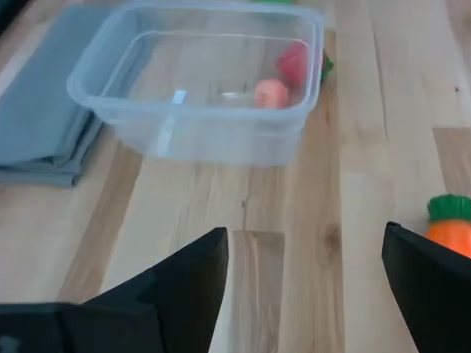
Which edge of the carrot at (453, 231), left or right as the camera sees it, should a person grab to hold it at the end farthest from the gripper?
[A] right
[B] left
A

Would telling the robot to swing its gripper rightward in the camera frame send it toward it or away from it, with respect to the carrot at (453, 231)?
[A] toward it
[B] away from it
A

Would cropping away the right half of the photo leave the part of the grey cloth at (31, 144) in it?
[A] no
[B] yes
B

